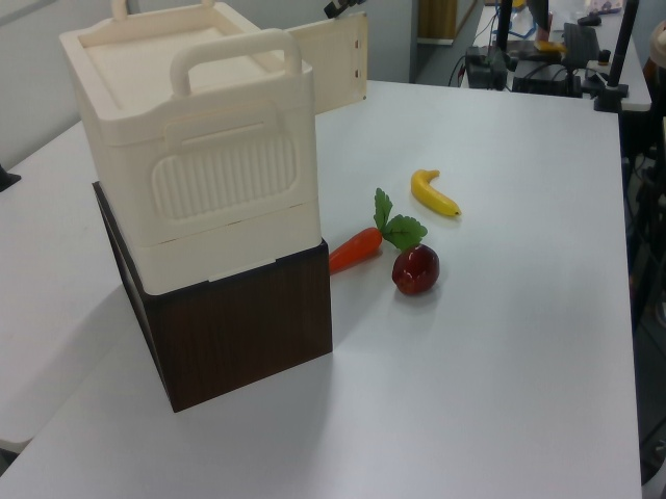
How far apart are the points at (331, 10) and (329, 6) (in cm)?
0.8
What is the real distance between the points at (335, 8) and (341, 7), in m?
0.011
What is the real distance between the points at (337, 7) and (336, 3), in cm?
0.7
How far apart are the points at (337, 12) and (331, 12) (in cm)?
1.1
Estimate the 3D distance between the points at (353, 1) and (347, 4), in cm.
1.5
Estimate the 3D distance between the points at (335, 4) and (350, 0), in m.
0.029
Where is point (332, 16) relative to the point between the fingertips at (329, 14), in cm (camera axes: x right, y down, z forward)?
0.5, 0.7, -0.9
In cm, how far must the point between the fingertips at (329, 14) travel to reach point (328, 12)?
1.3
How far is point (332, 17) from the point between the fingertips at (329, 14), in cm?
1.3
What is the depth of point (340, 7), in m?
1.063
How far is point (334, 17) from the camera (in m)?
1.081
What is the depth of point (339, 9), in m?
1.065
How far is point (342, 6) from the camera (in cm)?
106.0
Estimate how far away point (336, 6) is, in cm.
105.8
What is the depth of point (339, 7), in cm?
106.4
